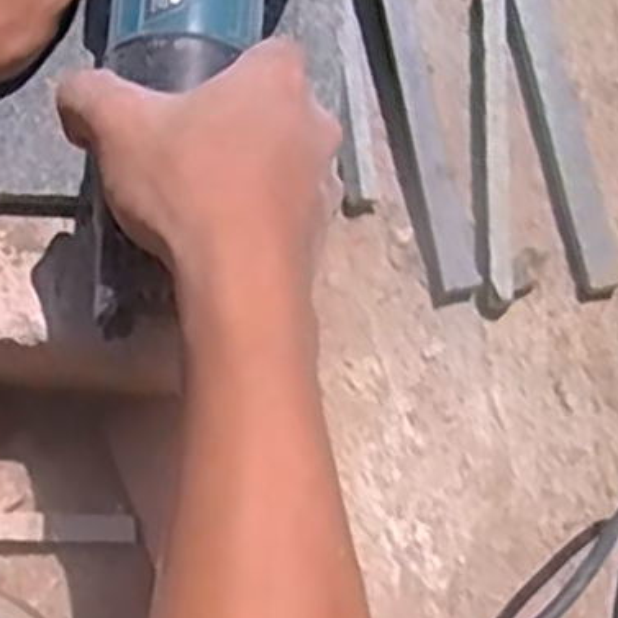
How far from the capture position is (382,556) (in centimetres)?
52.5

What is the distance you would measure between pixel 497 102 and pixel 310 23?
0.142 metres

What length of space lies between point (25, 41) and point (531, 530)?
32.4cm

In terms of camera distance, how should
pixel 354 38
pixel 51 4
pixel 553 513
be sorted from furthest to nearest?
pixel 354 38 → pixel 553 513 → pixel 51 4

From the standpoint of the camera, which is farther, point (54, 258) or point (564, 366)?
point (564, 366)

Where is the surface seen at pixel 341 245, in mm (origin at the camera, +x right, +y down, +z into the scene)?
(17, -33, 571)

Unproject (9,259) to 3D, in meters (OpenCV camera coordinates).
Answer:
(-0.128, -0.021, 0.464)

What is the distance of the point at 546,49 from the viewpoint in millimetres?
597

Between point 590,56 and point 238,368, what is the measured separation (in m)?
0.389

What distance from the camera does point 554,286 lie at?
56.6 cm

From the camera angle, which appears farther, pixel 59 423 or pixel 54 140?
pixel 59 423

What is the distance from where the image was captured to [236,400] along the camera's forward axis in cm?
29.2

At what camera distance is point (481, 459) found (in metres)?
0.542

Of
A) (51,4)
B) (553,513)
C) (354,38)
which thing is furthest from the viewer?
(354,38)

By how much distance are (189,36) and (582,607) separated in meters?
0.322

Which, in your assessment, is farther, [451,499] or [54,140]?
[451,499]

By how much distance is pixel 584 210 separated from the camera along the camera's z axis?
570 millimetres

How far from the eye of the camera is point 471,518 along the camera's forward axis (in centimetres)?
53.3

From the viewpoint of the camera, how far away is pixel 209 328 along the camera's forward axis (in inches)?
12.11

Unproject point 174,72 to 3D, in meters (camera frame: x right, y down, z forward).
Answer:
(-0.048, -0.083, 0.390)

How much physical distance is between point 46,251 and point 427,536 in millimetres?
227

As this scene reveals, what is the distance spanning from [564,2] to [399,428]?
0.258 meters

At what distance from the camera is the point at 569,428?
1.792 feet
